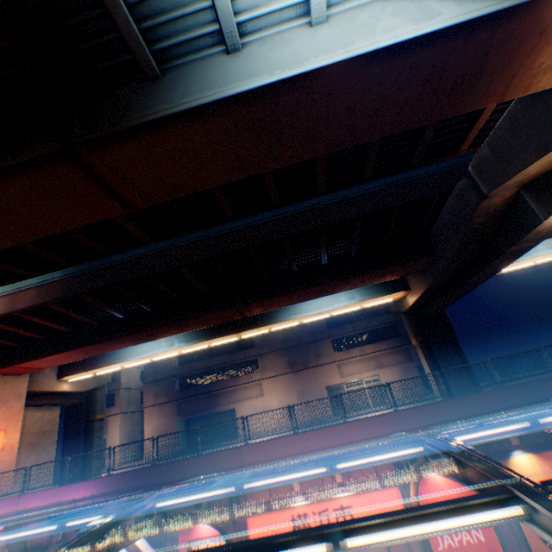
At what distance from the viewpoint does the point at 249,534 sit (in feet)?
39.0

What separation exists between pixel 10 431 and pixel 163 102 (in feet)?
74.7

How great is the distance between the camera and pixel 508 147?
8805 mm

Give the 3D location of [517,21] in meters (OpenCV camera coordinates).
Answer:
(4.41, -4.66, 5.05)

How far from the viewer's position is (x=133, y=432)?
120 ft

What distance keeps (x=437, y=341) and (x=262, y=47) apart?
23.3 meters

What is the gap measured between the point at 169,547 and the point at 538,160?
66.9 ft

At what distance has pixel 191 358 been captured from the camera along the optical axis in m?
38.0

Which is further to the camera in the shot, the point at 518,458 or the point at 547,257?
the point at 547,257

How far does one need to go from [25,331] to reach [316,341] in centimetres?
2786

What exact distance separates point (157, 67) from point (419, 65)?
5.22 meters

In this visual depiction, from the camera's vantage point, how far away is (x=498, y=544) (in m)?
10.6

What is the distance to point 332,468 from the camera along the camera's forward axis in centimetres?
687

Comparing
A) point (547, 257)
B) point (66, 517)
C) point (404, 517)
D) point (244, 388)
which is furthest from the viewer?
point (244, 388)

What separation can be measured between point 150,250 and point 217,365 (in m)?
25.7

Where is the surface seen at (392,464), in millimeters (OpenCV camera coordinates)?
(5123, 8322, 12188)

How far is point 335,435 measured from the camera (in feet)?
42.7

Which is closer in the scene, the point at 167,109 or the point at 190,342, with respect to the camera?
the point at 167,109

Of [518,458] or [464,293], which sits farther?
[464,293]

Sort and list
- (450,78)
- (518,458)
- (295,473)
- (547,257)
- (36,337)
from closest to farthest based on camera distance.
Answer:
(450,78) < (295,473) < (518,458) < (36,337) < (547,257)

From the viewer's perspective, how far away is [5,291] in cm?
1431

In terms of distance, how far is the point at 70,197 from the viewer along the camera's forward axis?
6484mm

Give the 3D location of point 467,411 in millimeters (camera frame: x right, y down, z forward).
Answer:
(8691, 6152, 12500)
